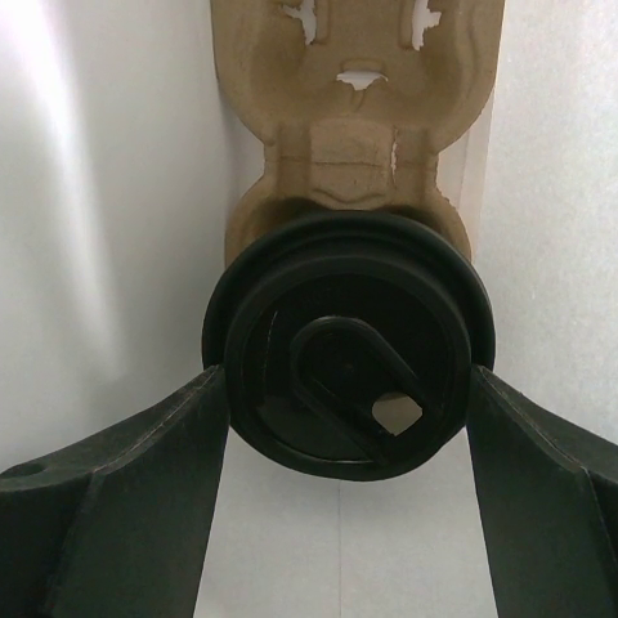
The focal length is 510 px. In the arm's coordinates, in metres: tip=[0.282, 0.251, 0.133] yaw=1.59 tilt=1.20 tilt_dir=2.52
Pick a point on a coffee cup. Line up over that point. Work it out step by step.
Coffee cup: at (350, 345)
Spot straight below the gripper: (348, 379)
Offset right in the image ≈ -0.007 m
Offset up in the image ≈ 0.011 m
Image right, in the arm's axes = (cos(yaw), sin(yaw)) = (cos(1.59), sin(1.59)) = (-0.019, 1.000)
Image up, in the arm's axes = (-sin(yaw), cos(yaw)) = (-1.000, -0.019)
Move = offset right · image right + offset up · image up = -0.007 · (-0.019, 1.000) + 0.011 · (-1.000, -0.019) = (-0.011, -0.007) m
Target = tip + move = (0.282, 0.251) + (-0.011, -0.007) = (0.271, 0.244) m
Length of the move = √((-0.011)² + (-0.007)²) = 0.013 m
Lined up before moving (within 0.02 m)? 0.013 < 0.02, so yes
